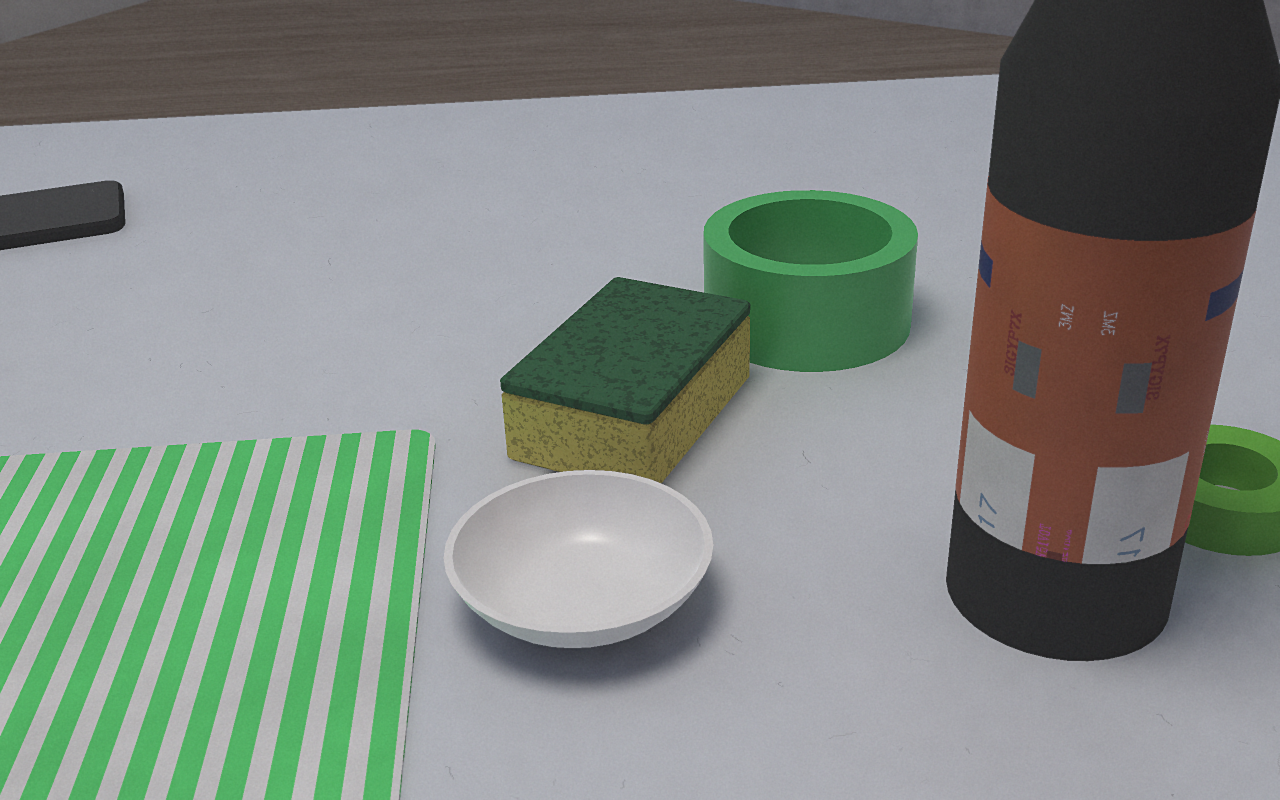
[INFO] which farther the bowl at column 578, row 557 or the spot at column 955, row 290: The spot at column 955, row 290.
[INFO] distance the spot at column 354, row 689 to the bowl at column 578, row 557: 0.096m.
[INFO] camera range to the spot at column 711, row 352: 0.562m.
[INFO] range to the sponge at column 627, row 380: 0.538m.
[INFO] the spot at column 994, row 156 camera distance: 0.398m.
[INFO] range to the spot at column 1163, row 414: 0.401m.
